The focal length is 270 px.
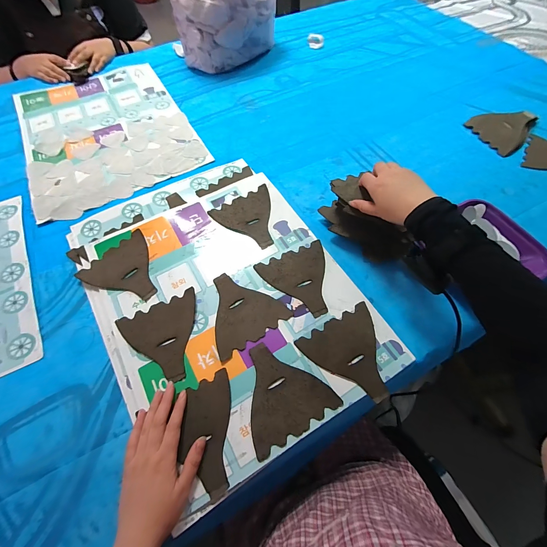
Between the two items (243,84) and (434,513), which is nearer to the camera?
(434,513)

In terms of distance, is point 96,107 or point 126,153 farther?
point 96,107

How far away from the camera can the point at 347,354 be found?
1.345 ft

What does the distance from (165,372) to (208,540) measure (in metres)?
0.302

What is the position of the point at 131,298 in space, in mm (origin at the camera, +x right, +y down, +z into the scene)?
(-242, 43, 457)

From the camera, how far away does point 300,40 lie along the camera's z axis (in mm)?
887

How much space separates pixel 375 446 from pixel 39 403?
558mm

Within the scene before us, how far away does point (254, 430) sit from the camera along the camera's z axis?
36.4 cm

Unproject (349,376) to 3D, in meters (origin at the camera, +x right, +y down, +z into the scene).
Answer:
(0.112, 0.152, 0.394)

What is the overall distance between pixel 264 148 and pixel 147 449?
2.029 ft

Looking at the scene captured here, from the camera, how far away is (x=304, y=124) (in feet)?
2.223

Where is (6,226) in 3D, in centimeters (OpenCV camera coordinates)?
(-52.6, -9.3, 52.7)

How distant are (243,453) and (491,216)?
1.922ft

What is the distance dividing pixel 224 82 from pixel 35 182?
21.60 inches

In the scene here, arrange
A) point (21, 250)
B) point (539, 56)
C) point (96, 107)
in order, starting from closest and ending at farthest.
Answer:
point (21, 250), point (96, 107), point (539, 56)

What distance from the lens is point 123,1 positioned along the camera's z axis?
2.877 ft

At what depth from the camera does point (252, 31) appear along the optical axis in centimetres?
74.8

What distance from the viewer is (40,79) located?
2.517ft

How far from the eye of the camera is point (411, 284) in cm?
46.4

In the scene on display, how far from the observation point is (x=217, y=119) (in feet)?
2.285

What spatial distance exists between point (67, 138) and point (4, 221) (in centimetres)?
25.5

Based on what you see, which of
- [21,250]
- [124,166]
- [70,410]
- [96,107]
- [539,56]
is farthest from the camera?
[539,56]
